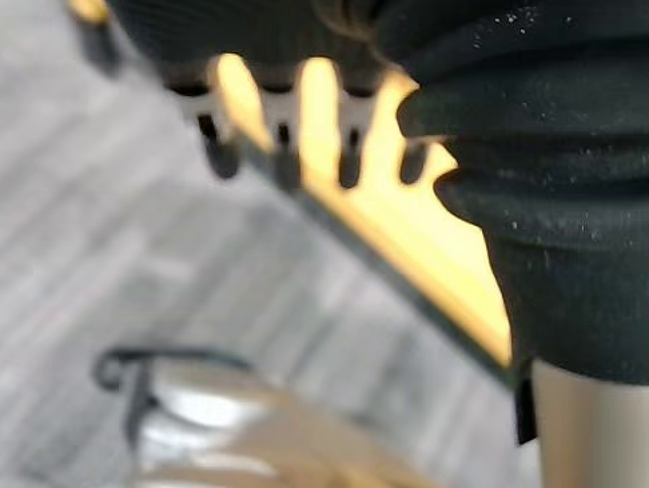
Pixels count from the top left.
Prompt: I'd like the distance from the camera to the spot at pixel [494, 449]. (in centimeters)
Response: Somewhere near 61.7 cm.

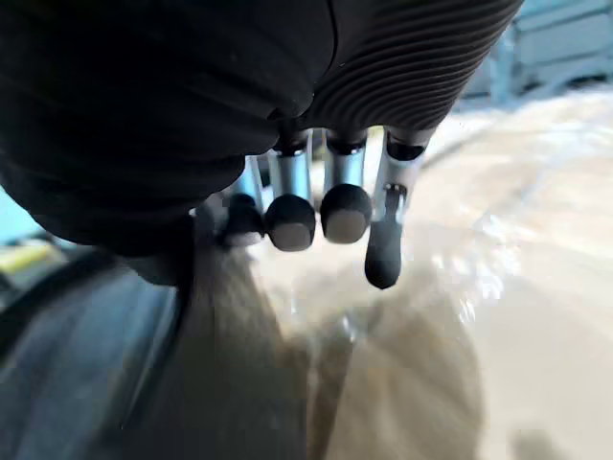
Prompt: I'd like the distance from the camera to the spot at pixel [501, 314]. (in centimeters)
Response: Somewhere near 11.0 cm.

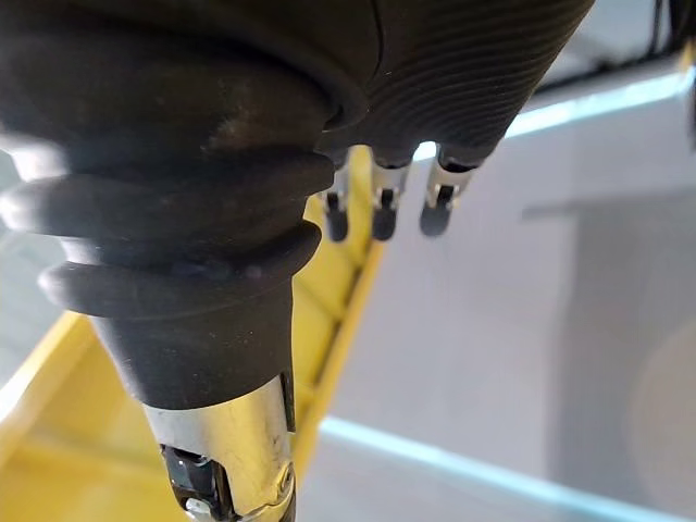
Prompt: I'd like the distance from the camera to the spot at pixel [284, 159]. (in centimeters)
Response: Somewhere near 6.3 cm.

